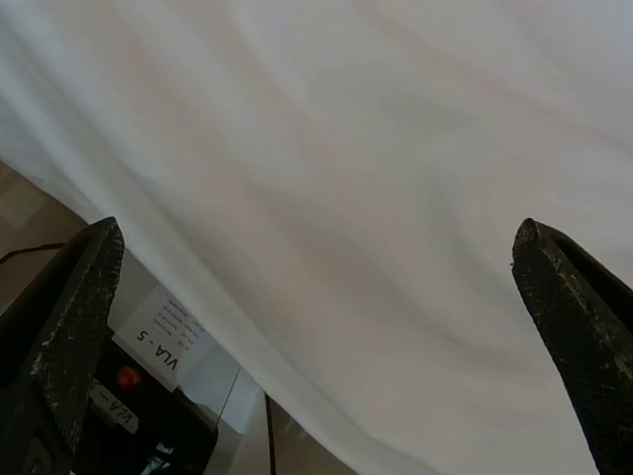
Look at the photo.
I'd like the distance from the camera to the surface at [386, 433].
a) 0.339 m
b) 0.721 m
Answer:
a)
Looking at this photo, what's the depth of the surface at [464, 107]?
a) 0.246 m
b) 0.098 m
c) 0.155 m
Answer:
a)
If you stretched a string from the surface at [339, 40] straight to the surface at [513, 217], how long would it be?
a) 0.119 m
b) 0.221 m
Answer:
a)
